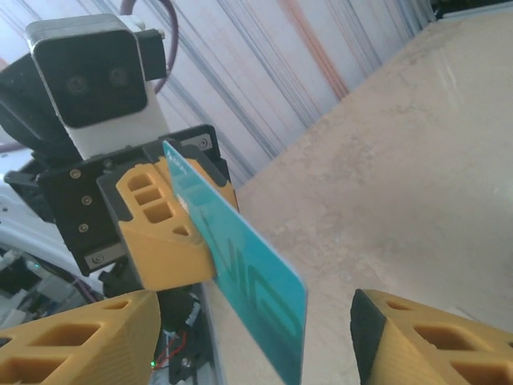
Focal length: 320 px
The sideways and vertical offset from the gripper's axis to the teal card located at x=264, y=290 is 0 centimetres to the right and 1 centimetre up.
